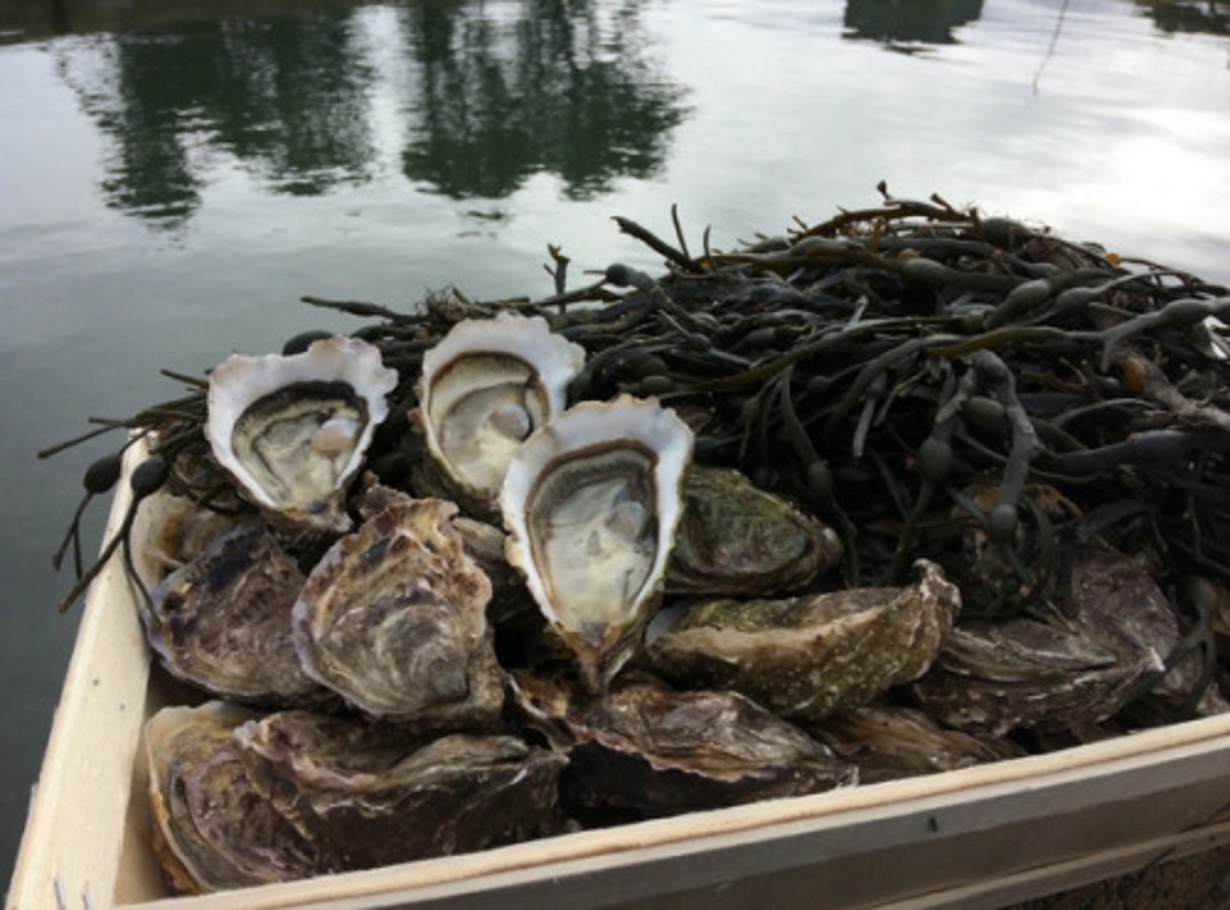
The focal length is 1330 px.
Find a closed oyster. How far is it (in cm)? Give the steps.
Pixel: (672, 748)
Edges: (527, 721), (857, 773)
Size in pixels = sqrt((857 - 527)^2 + (773 - 721)^2) = 334 px
True size ≈ 9.8 cm
Depth = focal length * true size / size in pixels = 1330 * 9.8 / 334 = 39.0 cm
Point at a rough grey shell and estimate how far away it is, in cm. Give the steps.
Pixel: (810, 645)
Edges: (648, 665), (953, 623)
Size in pixels = sqrt((953 - 648)^2 + (665 - 623)^2) = 308 px
True size ≈ 9.6 cm
Depth = focal length * true size / size in pixels = 1330 * 9.6 / 308 = 41.5 cm
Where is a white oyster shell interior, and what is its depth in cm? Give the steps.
Pixel: (599, 522)
Edges: (586, 684), (613, 402)
Size in pixels = sqrt((613 - 586)^2 + (684 - 402)^2) = 283 px
True size ≈ 9.6 cm
Depth = focal length * true size / size in pixels = 1330 * 9.6 / 283 = 45.1 cm
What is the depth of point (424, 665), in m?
0.387
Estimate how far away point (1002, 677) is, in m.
0.423
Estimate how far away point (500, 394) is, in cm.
50.0
